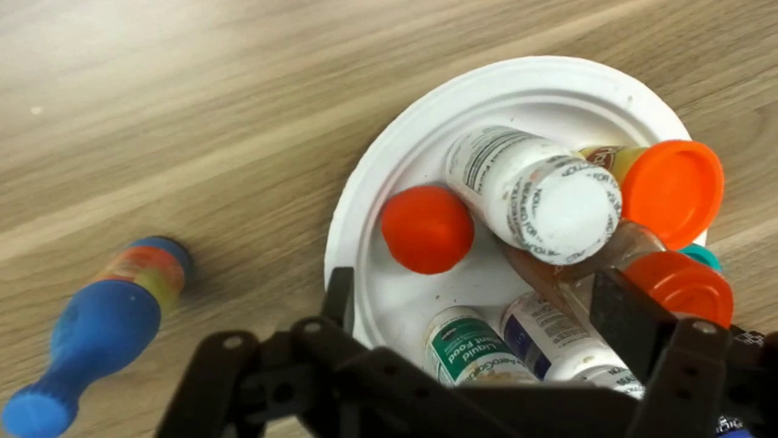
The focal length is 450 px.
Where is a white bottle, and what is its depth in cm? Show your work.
Position in the image: (510, 176)
Edges: (505, 242), (556, 142)
Apparent size = √((556 − 505)² + (242 − 142)²) = 112 px
Physical size ≈ 4.3 cm
Distance = focal length × physical size / apparent size = 450 × 4.3 / 112 = 17.3 cm
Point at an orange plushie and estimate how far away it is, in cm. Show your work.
Position in the image: (427, 229)
Edges: (410, 188), (446, 271)
Apparent size = √((446 − 410)² + (271 − 188)²) = 90 px
Physical size ≈ 4.3 cm
Distance = focal length × physical size / apparent size = 450 × 4.3 / 90 = 21.5 cm
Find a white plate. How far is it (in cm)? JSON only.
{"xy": [541, 70], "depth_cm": 20.8}
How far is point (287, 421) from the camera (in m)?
0.27
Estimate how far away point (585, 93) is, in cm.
21.6
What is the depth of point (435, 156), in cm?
22.9
